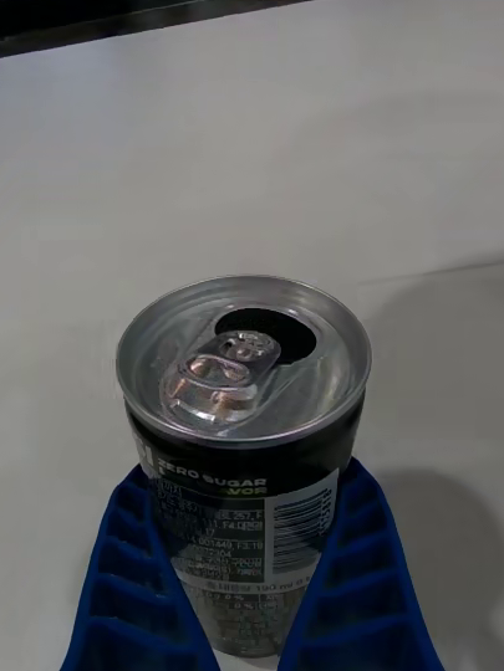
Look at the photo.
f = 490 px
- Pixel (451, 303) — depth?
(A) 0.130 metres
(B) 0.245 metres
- B
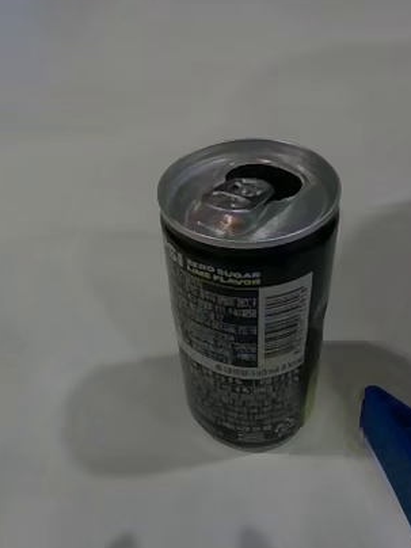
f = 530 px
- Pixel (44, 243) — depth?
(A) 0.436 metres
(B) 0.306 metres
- B
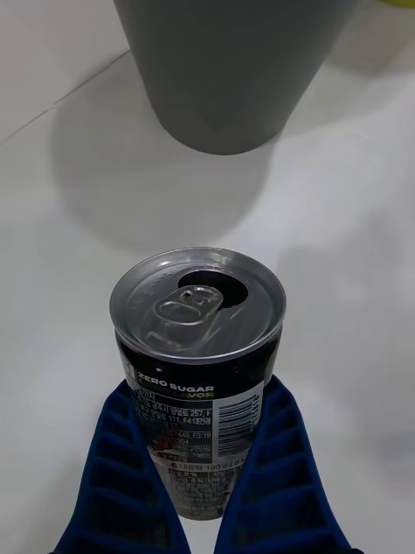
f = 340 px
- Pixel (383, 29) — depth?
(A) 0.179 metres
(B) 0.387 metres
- B
